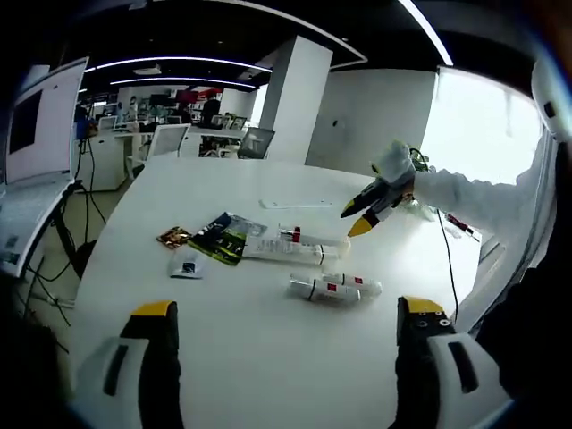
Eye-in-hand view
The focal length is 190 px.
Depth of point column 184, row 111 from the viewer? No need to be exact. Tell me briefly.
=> The depth is 3.6 meters.
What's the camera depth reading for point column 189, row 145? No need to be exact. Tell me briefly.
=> It's about 1.9 meters away.
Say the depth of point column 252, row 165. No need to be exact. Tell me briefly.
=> Depth: 0.9 meters.
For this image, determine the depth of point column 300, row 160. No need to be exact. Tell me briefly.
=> I'd estimate 3.1 meters.
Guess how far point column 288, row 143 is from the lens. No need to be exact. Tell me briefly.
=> 2.9 meters.
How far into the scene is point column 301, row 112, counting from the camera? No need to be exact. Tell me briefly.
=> 2.7 meters from the camera.
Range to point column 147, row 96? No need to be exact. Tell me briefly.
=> The camera is 3.0 meters from point column 147, row 96.
